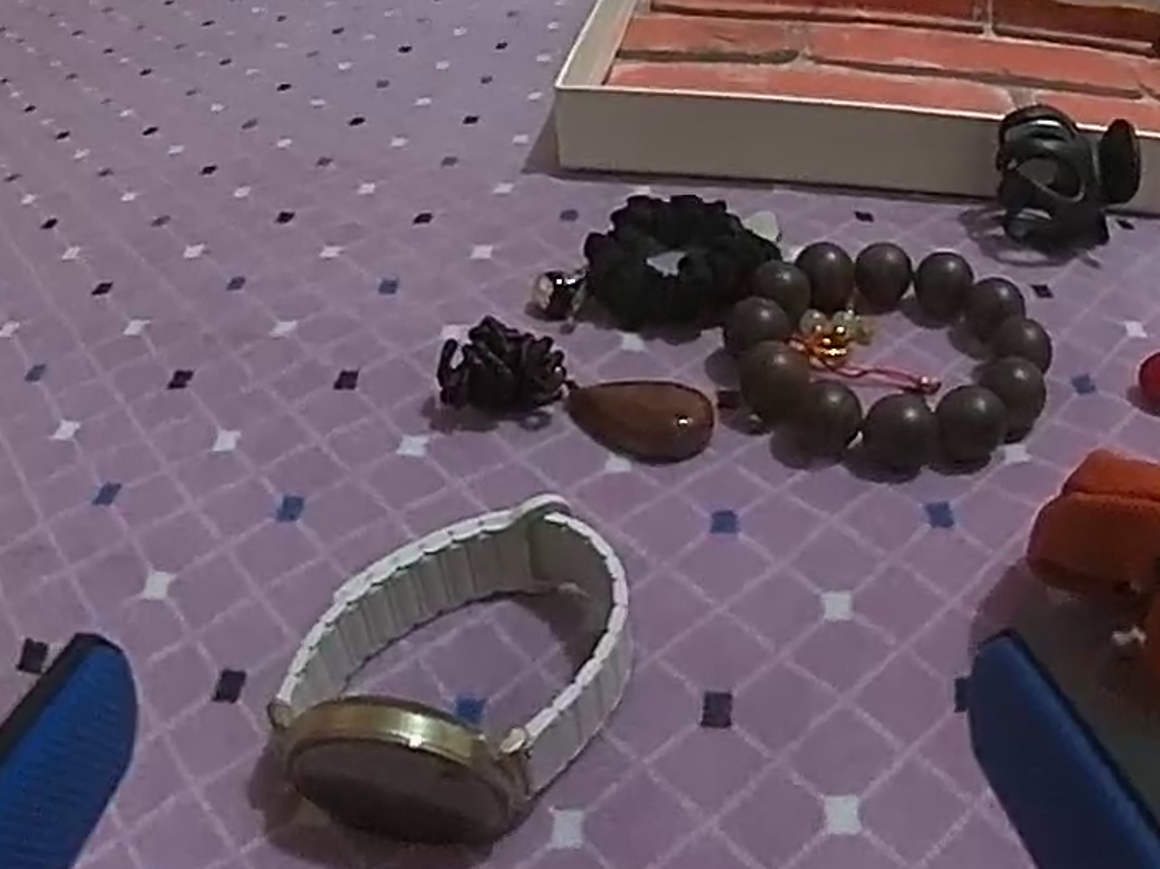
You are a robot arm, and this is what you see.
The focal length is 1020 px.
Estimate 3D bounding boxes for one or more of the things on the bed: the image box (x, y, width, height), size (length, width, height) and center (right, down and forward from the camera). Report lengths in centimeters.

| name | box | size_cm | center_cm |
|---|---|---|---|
| white wristwatch | [268, 496, 362, 348] | [6.7, 6.6, 2.6] | [-2.4, 4.4, 19.8] |

